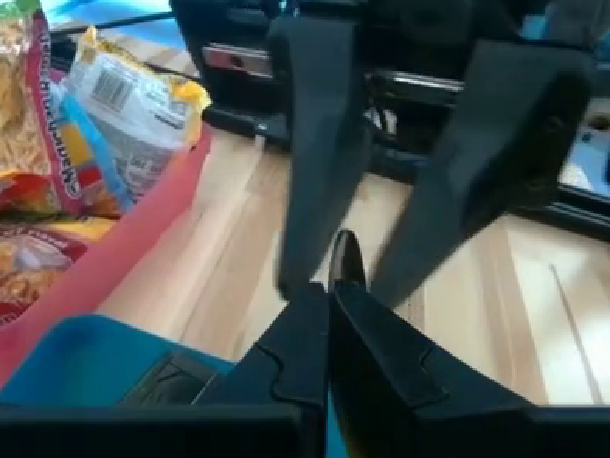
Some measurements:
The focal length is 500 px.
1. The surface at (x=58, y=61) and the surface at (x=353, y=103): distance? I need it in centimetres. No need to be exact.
54cm
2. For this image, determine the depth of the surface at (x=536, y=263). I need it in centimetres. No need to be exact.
50cm
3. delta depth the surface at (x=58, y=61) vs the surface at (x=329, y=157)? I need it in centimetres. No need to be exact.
43cm
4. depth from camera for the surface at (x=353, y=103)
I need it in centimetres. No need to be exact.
15cm
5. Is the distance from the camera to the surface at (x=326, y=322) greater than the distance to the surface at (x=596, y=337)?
Nope
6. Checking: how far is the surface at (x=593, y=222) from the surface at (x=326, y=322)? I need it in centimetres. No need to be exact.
56cm
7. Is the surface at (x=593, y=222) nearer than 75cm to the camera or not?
Yep
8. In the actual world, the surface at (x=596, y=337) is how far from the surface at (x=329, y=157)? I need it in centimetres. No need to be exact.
39cm
